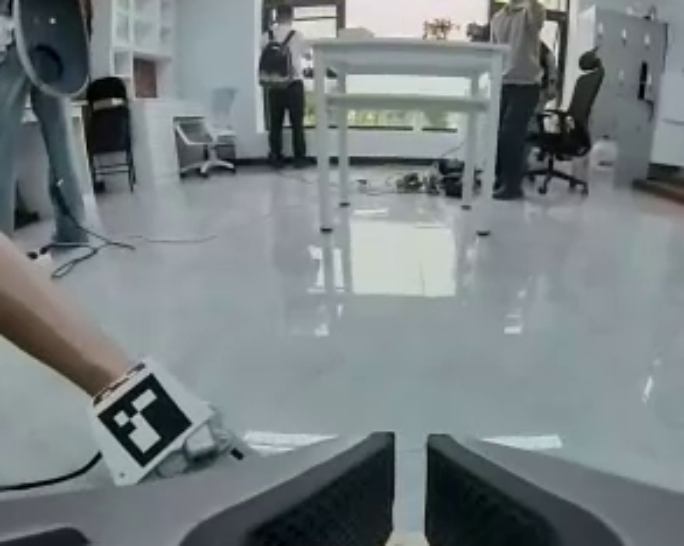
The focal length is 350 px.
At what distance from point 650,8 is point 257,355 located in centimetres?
509.0

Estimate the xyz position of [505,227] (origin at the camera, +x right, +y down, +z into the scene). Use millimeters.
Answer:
(770, -221, 1550)

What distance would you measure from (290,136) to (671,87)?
4.152 metres

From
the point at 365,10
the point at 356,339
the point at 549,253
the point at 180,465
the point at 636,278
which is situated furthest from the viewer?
the point at 365,10

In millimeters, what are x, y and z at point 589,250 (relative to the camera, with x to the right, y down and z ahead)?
(1003, -94, 1217)

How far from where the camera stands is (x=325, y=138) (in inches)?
55.64

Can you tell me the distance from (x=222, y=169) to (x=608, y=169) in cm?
402.9

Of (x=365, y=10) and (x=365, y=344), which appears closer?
(x=365, y=344)

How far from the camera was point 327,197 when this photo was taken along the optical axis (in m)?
1.542

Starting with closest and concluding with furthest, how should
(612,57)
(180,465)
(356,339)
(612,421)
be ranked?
(180,465)
(612,421)
(356,339)
(612,57)

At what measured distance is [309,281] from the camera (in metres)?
1.091

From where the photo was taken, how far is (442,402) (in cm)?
57.8

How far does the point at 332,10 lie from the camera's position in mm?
3546

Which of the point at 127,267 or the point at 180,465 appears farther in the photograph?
the point at 127,267

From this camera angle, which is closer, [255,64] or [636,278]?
[636,278]

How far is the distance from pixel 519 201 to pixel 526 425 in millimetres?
1931

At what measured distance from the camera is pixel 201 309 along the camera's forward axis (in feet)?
3.142

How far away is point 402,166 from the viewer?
3591 mm

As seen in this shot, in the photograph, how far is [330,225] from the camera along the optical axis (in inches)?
62.10

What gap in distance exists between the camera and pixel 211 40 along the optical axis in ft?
12.052

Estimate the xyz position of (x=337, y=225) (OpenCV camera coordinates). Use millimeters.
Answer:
(-25, -222, 1648)

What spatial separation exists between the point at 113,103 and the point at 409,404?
3.464 metres

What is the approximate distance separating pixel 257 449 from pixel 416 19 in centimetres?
436.4
